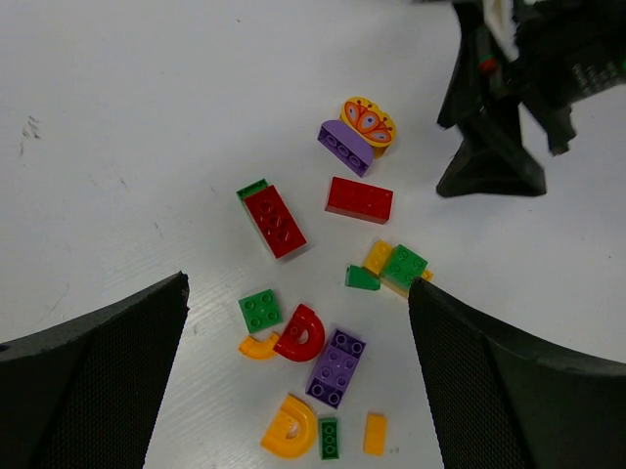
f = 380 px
Question: Sideways bump of the green square with the gripper: leading edge is left or right, camera view?
Answer: left

Question: If the gripper shifted slightly left, as seen from its camera, would its distance to the green square become larger or smaller?
Answer: smaller

